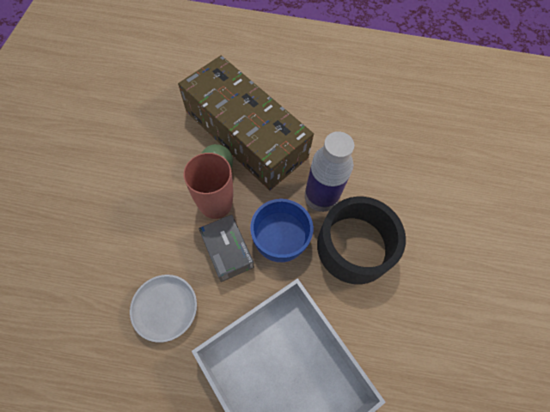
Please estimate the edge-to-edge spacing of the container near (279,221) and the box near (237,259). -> 1 cm
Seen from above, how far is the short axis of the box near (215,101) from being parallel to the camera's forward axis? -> 46 deg
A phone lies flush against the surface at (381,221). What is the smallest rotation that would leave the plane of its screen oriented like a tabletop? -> 90 deg
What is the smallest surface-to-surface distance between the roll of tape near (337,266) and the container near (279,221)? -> 1 cm
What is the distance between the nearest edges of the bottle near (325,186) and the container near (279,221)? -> 2 cm
